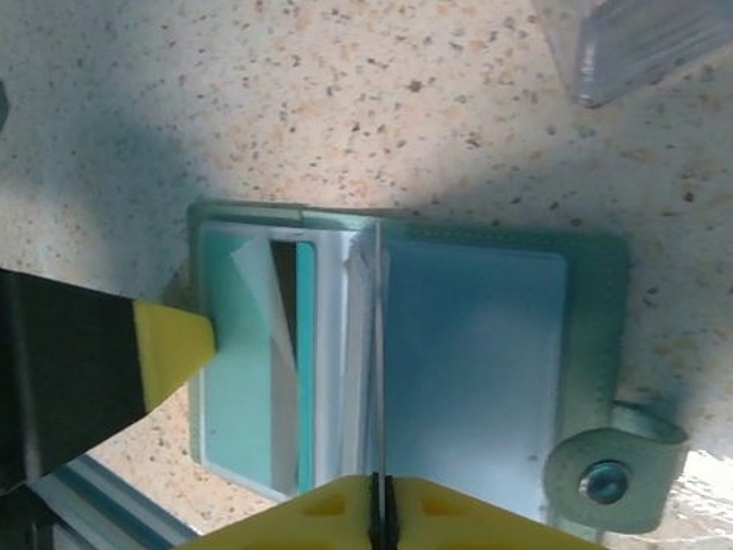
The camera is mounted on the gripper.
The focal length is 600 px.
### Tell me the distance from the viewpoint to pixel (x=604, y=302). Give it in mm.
141

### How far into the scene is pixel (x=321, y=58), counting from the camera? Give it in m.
0.186

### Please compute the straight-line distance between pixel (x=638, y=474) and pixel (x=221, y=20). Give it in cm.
19.0

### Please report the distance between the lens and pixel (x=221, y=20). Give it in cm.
21.0

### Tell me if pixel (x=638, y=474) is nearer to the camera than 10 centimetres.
No

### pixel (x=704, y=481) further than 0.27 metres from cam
No

